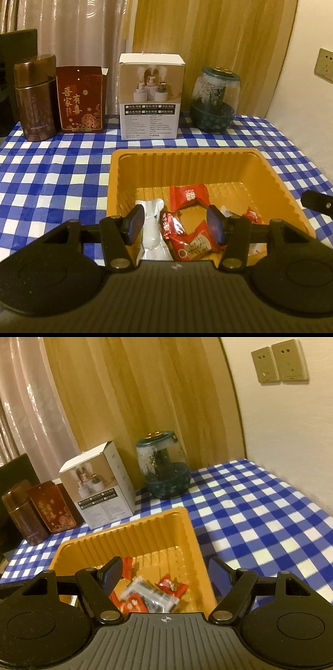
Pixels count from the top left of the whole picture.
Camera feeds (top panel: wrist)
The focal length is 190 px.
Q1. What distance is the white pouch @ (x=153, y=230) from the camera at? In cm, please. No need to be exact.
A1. Maybe 24 cm.

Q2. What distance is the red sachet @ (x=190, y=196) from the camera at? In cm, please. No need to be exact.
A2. Maybe 29 cm.

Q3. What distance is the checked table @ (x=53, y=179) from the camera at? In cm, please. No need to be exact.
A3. Maybe 31 cm.

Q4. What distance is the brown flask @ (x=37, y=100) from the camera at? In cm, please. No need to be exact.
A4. Maybe 33 cm.

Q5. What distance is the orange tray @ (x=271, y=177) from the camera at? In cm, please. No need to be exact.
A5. Maybe 29 cm.

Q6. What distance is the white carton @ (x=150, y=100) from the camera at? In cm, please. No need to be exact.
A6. Maybe 38 cm.

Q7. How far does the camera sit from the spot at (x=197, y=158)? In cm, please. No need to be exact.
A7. About 32 cm from the camera.

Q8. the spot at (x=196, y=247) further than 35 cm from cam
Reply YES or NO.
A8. NO

